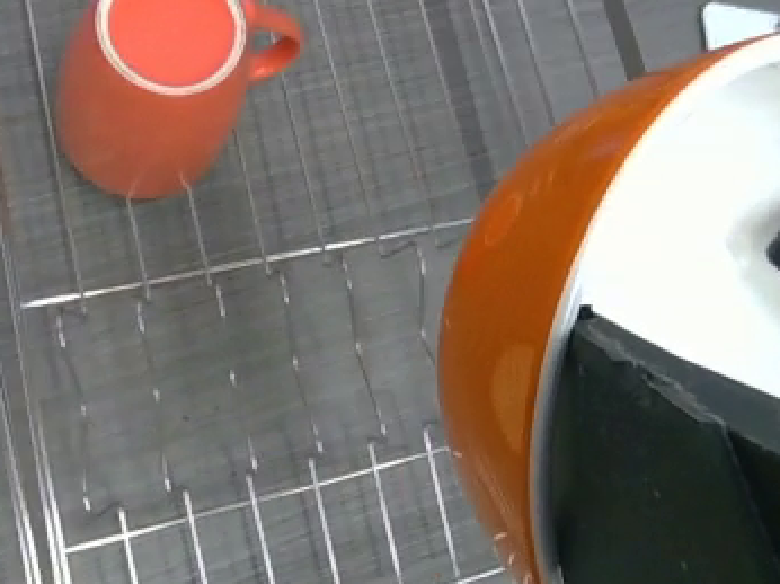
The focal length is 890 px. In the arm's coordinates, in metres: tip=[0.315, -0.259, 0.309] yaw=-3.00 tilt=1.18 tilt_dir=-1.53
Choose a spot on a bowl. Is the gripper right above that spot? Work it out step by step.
Bowl: pixel (776, 140)
Where the gripper would land: (96, 413)
Error right in the image ≈ 0.103 m
Error up in the image ≈ 0.036 m
Image right, in the arm's axes = (cos(yaw), sin(yaw)) = (cos(-3.00), sin(-3.00)) = (-0.990, -0.141)
Image up, in the arm's axes = (-sin(yaw), cos(yaw)) = (0.141, -0.990)
Move = error right · image right + error up · image up = 0.103 · (-0.990, -0.141) + 0.036 · (0.141, -0.990) = (-0.097, -0.050) m
Goal = tip + move = (0.315, -0.259) + (-0.097, -0.050) = (0.218, -0.309) m
Length of the move = √((-0.097)² + (-0.050)²) = 0.109 m
Lined up (within 0.02 m)? 0.109 ≥ 0.02, so no
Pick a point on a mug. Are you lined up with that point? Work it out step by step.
Mug: pixel (161, 64)
Where the gripper would land: (96, 413)
Error right in the image ≈ 0.006 m
Error up in the image ≈ 0.118 m
Image right, in the arm's axes = (cos(yaw), sin(yaw)) = (cos(-3.00), sin(-3.00)) = (-0.990, -0.141)
Image up, in the arm's axes = (-sin(yaw), cos(yaw)) = (0.141, -0.990)
Move = error right · image right + error up · image up = 0.006 · (-0.990, -0.141) + 0.118 · (0.141, -0.990) = (0.011, -0.118) m
Goal = tip + move = (0.315, -0.259) + (0.011, -0.118) = (0.326, -0.377) m
Length of the move = √(0.011² + (-0.118)²) = 0.119 m
Lined up (within 0.02 m)? 0.119 ≥ 0.02, so no
